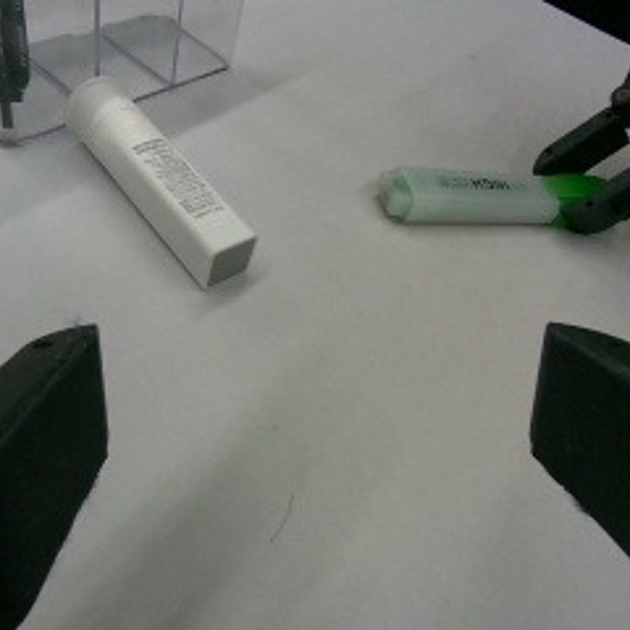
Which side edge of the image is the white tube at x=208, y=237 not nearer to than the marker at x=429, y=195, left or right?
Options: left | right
right
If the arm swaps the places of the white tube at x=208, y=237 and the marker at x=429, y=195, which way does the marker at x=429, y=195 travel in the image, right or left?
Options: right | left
left
